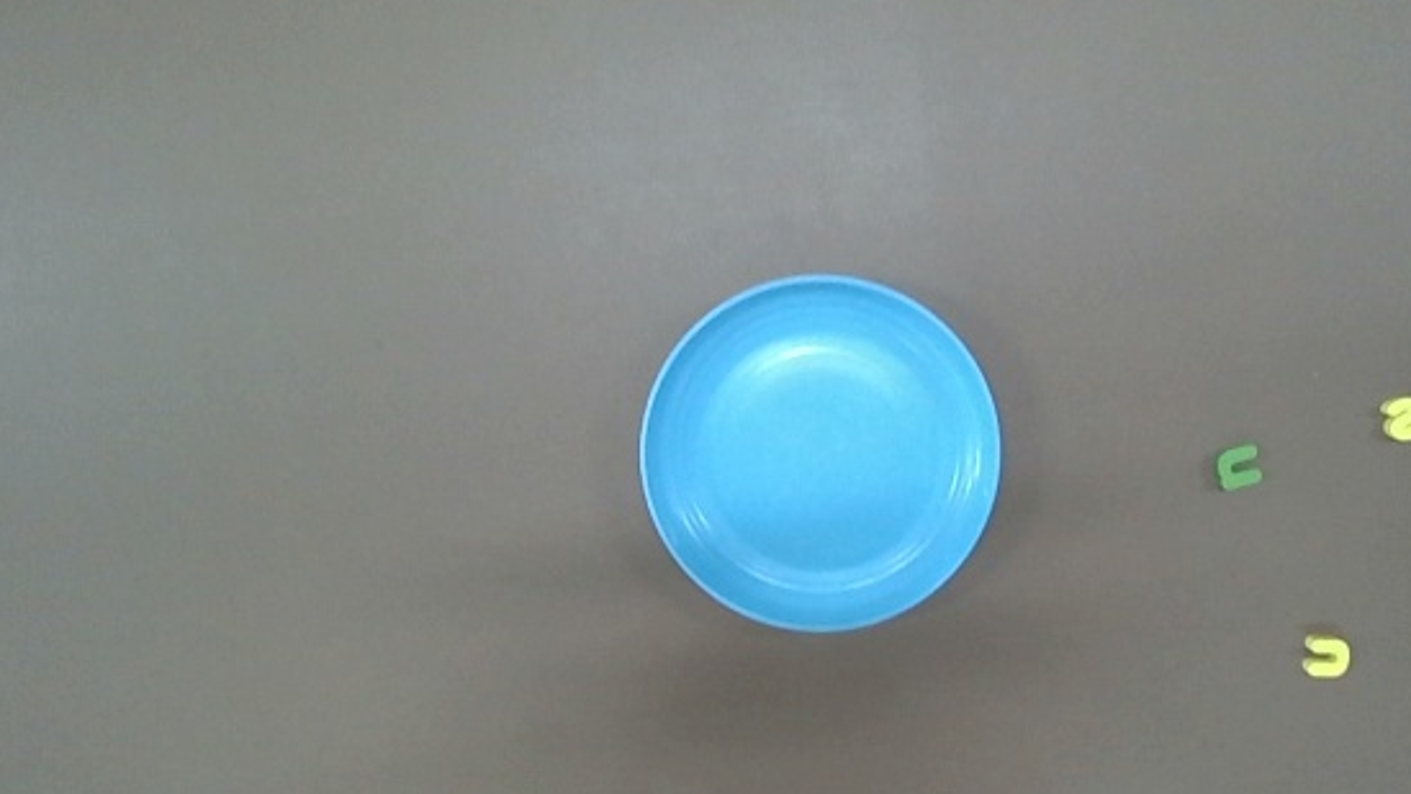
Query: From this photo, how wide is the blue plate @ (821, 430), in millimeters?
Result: 196
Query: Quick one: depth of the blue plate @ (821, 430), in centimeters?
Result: 56.5
